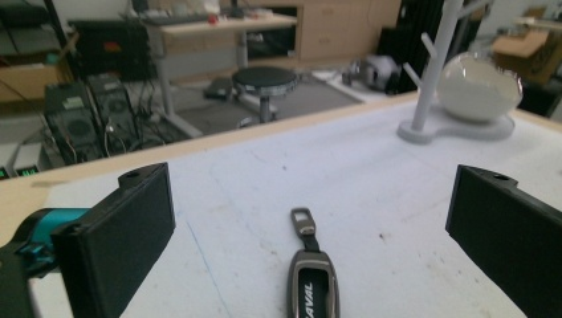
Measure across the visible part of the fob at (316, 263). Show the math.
Physical size ~ 3.4 cm
Opposite edges: (292, 263), (332, 263)
Size in pixels = 332 - 292 = 40 px
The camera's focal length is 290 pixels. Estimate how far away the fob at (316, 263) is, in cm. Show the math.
Depth = focal length * physical size / size in pixels = 290 * 3.4 / 40 = 24.6 cm
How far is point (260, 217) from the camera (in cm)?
31.7
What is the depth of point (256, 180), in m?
0.373
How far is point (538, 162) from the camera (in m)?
0.440
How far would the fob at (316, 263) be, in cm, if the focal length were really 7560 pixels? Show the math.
Depth = focal length * physical size / size in pixels = 7560 * 3.4 / 40 = 642.6 cm
